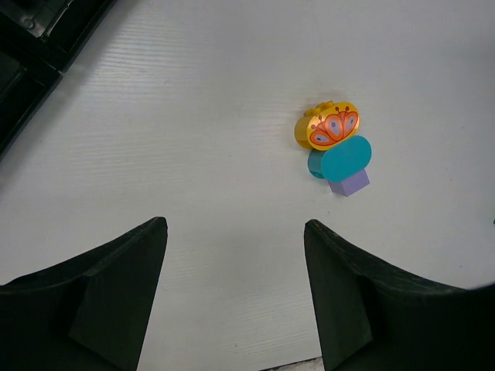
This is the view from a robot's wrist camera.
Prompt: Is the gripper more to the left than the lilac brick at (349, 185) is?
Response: yep

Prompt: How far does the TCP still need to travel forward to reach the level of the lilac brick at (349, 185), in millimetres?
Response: around 129 mm

